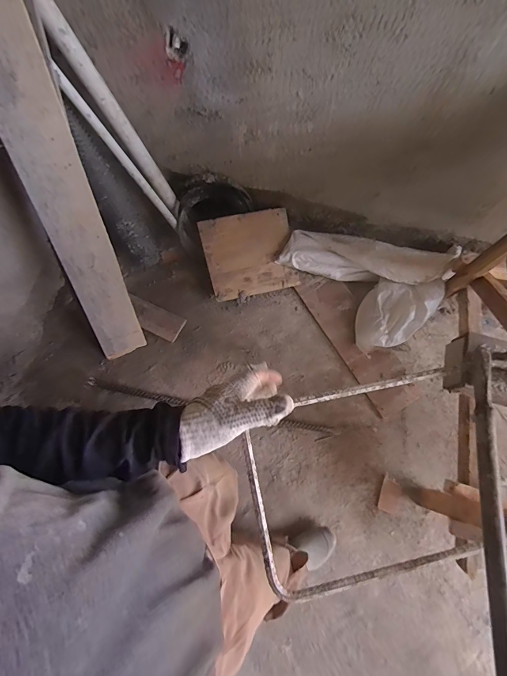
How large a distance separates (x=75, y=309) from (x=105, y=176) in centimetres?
55.1

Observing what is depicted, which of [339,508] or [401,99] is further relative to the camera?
[339,508]

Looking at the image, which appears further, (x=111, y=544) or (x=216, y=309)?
(x=216, y=309)

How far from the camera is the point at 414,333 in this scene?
1.445 metres

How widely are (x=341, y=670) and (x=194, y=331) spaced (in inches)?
48.93

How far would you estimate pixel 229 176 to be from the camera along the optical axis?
135.2 centimetres

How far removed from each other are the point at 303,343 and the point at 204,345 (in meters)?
0.413

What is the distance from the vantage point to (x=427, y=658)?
1.116 m

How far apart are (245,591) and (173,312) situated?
1079mm

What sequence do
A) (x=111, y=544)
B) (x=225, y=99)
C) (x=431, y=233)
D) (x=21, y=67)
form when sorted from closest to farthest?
(x=111, y=544) < (x=21, y=67) < (x=225, y=99) < (x=431, y=233)

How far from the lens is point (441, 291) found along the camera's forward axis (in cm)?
137.6

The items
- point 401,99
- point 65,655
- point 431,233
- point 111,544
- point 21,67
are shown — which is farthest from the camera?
point 431,233

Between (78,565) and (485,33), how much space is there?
3.834 ft

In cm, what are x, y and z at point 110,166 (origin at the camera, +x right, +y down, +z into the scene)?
(-48.3, -57.8, 117.6)

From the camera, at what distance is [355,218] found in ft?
4.662

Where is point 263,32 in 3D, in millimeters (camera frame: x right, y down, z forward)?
(25, -758, 866)

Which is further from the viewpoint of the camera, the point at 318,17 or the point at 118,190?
the point at 118,190

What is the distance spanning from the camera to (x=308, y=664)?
43.73 inches

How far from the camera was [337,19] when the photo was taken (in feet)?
2.656

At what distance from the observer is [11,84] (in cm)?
79.2

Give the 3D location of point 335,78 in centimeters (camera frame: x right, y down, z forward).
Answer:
(22.1, -69.7, 93.7)

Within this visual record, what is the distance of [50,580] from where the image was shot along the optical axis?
0.208 meters

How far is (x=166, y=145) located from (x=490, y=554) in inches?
55.74
